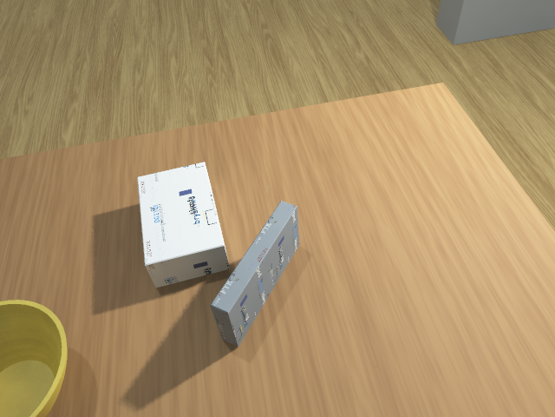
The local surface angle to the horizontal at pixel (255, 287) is 90°.
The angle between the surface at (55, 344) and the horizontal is 62°.
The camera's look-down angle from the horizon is 49°.
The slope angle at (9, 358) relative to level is 58°.
